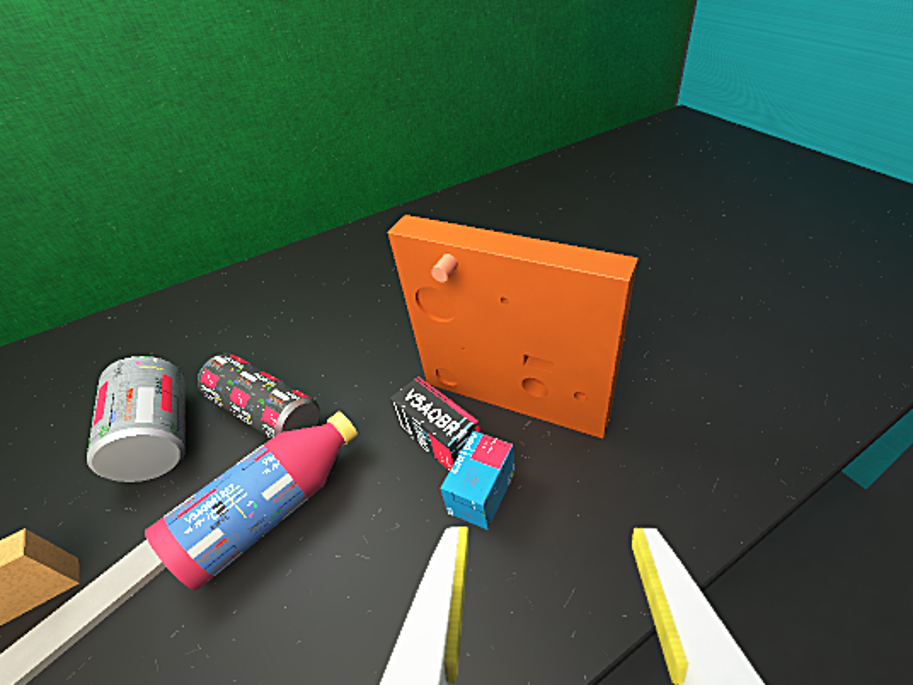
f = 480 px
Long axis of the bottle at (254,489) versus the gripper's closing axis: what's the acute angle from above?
48°
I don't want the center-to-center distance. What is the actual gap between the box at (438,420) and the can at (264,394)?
0.083 m
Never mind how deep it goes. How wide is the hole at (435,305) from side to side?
0.041 m
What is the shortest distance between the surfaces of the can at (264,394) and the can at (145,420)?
0.016 m
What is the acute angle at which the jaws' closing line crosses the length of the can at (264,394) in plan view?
32°
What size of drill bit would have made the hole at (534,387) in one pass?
0.027 m
